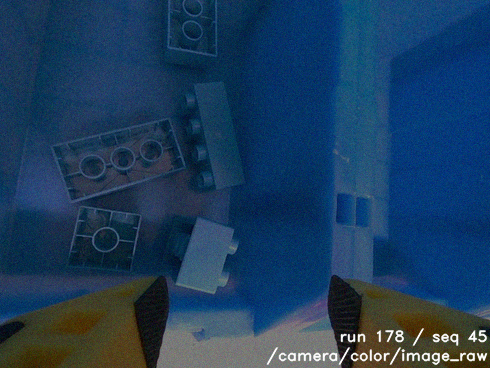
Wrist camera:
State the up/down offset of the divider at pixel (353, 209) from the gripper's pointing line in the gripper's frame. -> up: 1.3 cm
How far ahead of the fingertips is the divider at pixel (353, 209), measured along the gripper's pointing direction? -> approx. 3.0 cm
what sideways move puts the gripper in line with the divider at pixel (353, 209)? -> right: 3.9 cm
